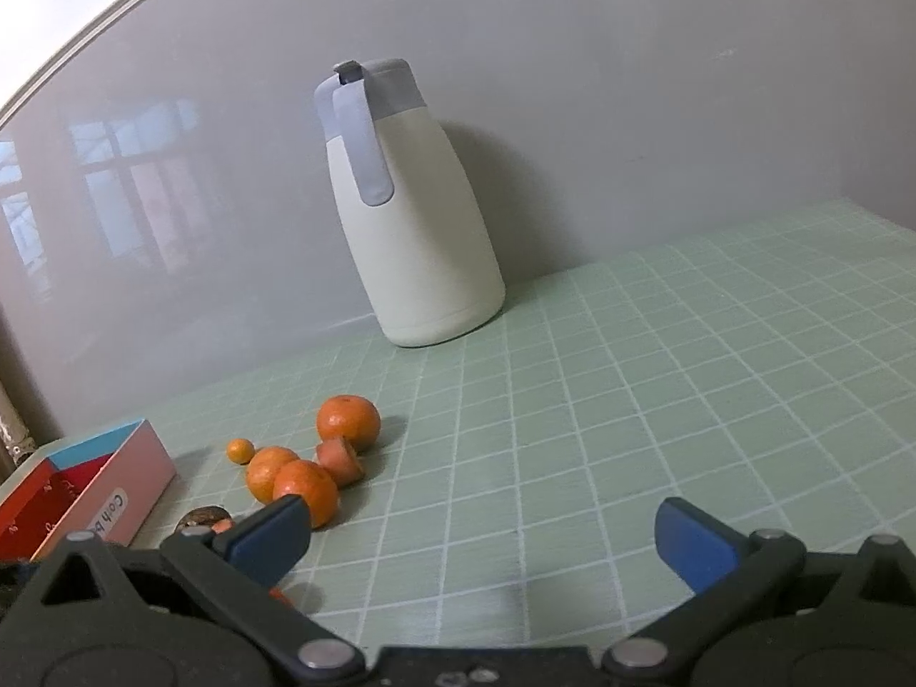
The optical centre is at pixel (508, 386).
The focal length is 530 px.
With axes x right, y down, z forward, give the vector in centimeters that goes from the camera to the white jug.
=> [-6.1, -13.1, 44.3]
